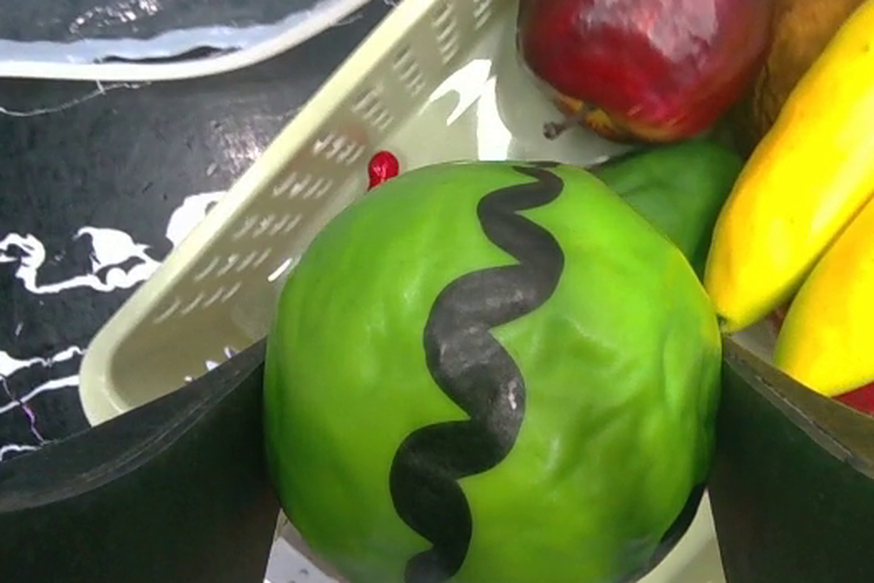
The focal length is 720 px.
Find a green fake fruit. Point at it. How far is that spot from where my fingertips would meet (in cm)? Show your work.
Where the fingertips would meet: pixel (469, 337), depth ~ 14.9 cm
Green fake fruit: pixel (494, 343), depth ~ 9.7 cm
Forward = object depth - fingertip depth = 9.7 - 14.9 = -5.2 cm
Right of the fingertips ~ 0.6 cm
Down from the fingertips ~ -0.5 cm
Straight-line distance = sqrt(forward**2 + right**2 + down**2) = sqrt((-5.2)**2 + 0.6**2 + (-0.5)**2) = 5.3 cm
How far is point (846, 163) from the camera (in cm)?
18.0
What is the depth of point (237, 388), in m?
0.112
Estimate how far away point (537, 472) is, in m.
0.095
